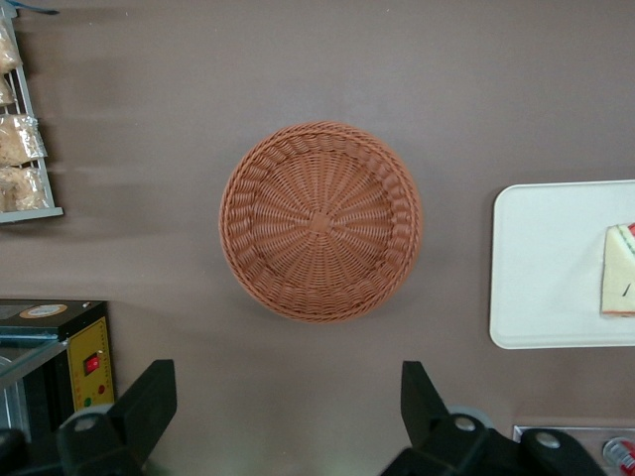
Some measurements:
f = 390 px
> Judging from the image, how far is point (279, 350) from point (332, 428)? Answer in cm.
17
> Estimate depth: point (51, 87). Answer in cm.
59
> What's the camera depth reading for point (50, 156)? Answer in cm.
61
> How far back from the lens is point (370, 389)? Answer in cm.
66
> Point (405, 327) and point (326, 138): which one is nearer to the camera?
point (326, 138)
